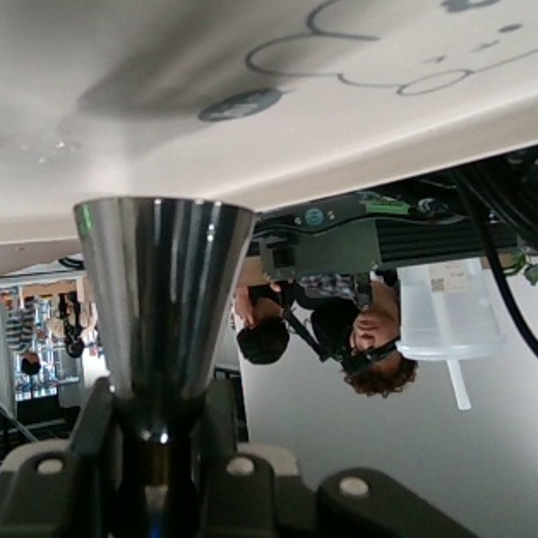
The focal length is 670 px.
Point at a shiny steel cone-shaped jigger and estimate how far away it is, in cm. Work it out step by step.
Position in the image: (165, 256)
Edge pixels: (164, 199), (164, 442)
Size in the image = 442 − 199 = 243 px
Real size ≈ 4.9 cm
Distance from the camera = focal length × real size ÷ size in the image = 670 × 4.9 ÷ 243 = 13.5 cm
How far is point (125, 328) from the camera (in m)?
0.132
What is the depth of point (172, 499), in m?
0.130
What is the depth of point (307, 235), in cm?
49.1
